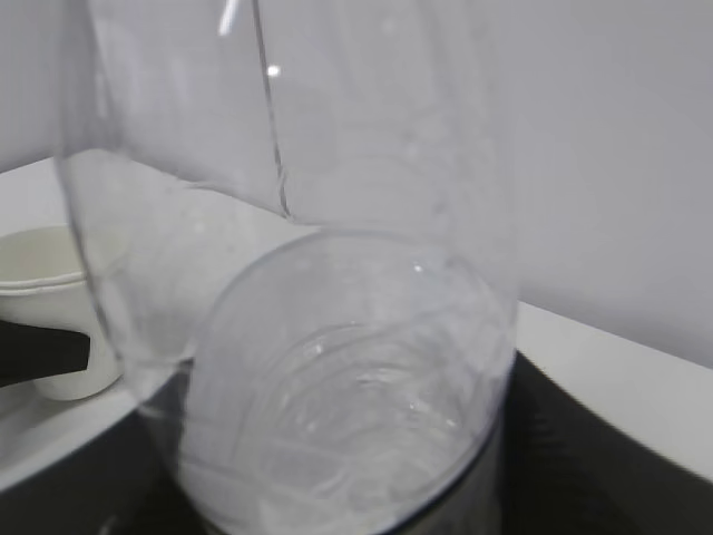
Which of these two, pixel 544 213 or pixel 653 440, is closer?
pixel 653 440

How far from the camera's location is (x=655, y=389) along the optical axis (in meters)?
0.315

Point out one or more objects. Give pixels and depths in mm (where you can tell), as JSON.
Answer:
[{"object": "cup", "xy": [50, 302], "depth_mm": 306}, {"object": "bottle", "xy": [335, 369]}]

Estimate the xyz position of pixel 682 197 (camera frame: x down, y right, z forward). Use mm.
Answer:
(-27, 178, 304)

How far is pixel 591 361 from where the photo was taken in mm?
340

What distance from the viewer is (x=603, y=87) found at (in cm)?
30.3

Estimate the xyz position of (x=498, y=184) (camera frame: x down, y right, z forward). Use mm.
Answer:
(-42, 94, 370)

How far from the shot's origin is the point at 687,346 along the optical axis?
34.1 centimetres

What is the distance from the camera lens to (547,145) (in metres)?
0.339

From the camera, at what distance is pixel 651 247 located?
1.073ft

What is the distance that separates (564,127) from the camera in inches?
12.87

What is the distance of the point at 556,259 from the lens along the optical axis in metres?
0.371

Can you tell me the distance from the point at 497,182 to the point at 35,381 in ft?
1.060

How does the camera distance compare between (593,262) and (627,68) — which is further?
(593,262)

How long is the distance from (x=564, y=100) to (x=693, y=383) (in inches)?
7.06

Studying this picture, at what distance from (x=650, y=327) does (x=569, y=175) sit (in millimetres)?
111

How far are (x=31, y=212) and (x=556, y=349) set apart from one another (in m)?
0.562

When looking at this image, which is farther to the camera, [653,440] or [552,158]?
[552,158]
